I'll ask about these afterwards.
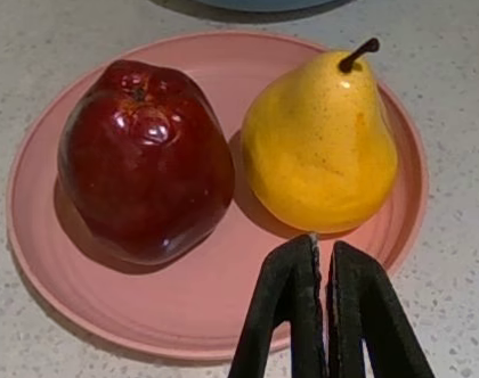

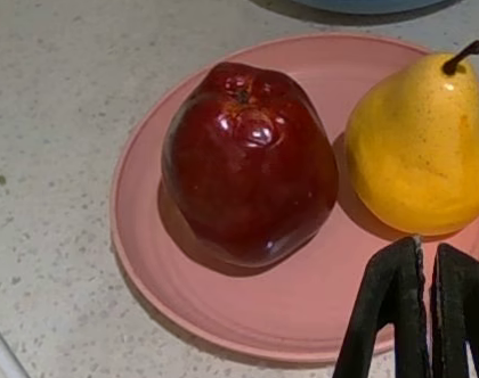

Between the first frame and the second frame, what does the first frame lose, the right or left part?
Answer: left
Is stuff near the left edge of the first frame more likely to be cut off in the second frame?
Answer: no
